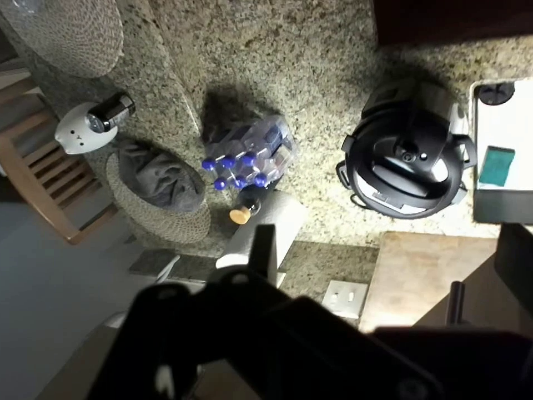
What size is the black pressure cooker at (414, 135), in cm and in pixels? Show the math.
True size ≈ 29.1 cm
Opposite edges: (388, 215), (433, 83)
Size in pixels = √((433 - 388)² + (215 - 83)²) = 139 px
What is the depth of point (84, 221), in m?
1.674
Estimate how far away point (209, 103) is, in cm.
113.1
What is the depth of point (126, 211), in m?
1.429
